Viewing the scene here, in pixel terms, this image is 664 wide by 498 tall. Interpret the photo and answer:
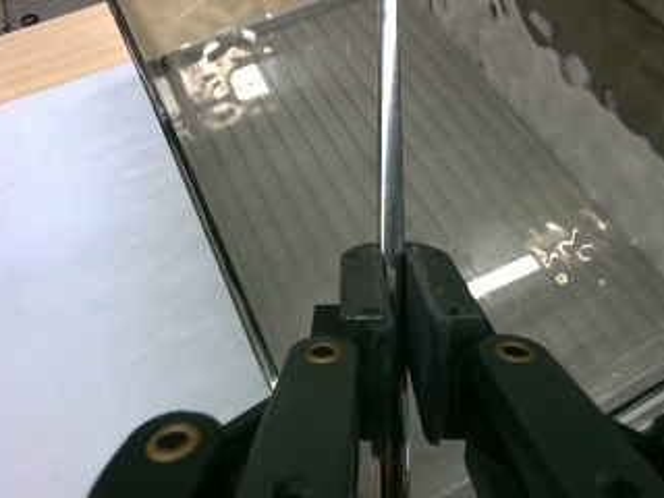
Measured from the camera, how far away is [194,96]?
240 millimetres

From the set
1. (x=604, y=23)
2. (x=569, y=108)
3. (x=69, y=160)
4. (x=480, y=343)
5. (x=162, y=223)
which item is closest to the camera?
(x=480, y=343)

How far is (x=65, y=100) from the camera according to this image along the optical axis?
9.83 inches

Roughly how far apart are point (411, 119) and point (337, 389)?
0.598 feet

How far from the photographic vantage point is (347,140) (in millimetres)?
219

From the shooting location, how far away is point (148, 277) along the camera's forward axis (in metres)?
0.197

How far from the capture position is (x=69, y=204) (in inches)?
8.59

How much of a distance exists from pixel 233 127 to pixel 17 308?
12.4cm

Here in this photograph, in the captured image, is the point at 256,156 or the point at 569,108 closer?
the point at 569,108

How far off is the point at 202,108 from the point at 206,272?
0.304 feet

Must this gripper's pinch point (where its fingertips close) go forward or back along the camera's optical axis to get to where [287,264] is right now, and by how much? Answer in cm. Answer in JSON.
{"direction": "forward", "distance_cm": 7.9}

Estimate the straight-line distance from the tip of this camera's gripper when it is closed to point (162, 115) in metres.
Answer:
0.083

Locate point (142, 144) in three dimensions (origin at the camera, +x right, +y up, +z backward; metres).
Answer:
(-0.095, 0.053, -0.231)

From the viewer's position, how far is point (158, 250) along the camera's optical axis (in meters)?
0.202

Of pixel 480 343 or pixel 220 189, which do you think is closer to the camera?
pixel 480 343

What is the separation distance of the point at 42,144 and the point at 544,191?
248 millimetres

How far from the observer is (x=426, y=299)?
8.2cm

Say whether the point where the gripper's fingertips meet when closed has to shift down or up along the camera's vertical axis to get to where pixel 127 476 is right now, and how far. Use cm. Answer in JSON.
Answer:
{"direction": "down", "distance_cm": 1.8}

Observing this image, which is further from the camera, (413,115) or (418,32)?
(418,32)

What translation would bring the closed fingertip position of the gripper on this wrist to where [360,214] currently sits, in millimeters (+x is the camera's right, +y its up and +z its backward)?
(-3, 23, -87)

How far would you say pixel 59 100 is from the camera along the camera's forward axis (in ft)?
0.820

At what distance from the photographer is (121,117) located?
24.1 centimetres

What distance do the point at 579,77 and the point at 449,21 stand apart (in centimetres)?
9.1

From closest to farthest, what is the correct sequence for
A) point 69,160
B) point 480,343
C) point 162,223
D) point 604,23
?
point 480,343 → point 604,23 → point 162,223 → point 69,160

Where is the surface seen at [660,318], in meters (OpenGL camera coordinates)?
(0.128, -0.027, -0.168)

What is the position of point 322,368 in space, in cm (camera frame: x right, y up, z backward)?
(-0.1, -1.8, -6.8)

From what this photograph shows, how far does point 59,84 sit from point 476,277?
272mm
